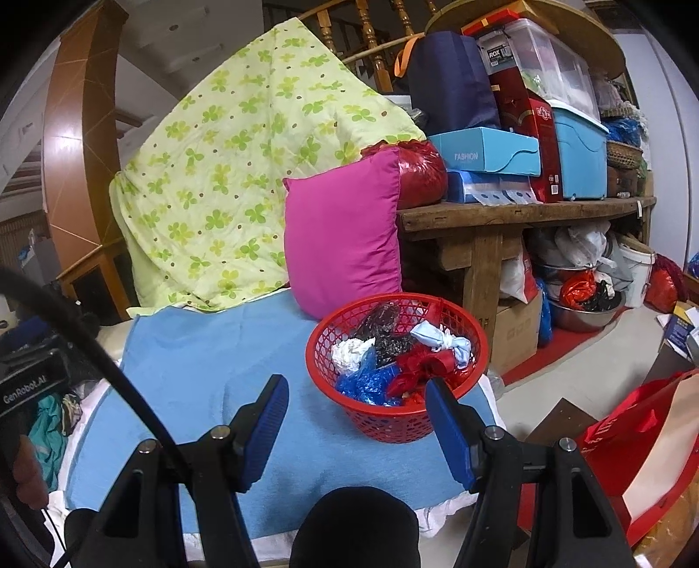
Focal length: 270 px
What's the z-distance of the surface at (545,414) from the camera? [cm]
68.7 cm
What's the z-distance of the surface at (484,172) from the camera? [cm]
49.9 cm
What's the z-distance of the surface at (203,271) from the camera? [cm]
101.6 cm
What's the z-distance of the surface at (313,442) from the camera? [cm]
36.3 cm
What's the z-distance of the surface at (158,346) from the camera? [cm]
72.1 cm
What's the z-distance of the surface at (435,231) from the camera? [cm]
53.9 cm
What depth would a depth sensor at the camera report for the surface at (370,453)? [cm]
33.8 cm
